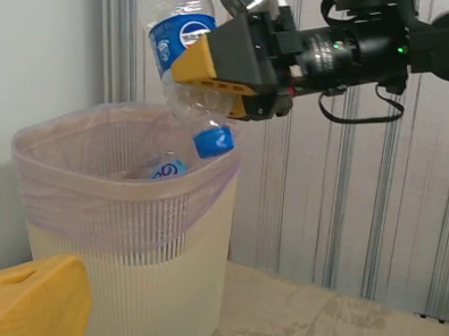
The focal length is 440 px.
In the photo, the bin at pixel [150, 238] is found to the left of the gripper.
Relative to the jaws, the side-to-side position of the blue cap is 5.4 centimetres left.
